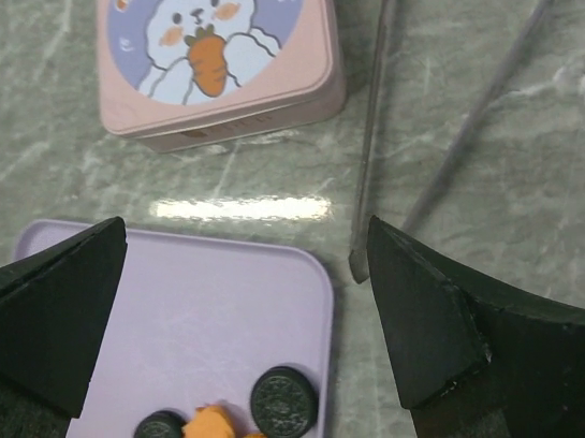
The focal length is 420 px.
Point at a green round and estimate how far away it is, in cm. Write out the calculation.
Position in the image: (284, 400)
Endpoints: (250, 402), (318, 402)
Size in pixels = 318 - 250 = 68 px
Real size ≈ 4.7 cm
Depth = focal length * real size / size in pixels = 420 * 4.7 / 68 = 29.0 cm
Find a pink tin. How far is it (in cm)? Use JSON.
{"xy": [218, 35], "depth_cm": 30.0}
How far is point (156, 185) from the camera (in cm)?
36.8
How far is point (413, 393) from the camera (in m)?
0.104
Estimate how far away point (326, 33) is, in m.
0.271
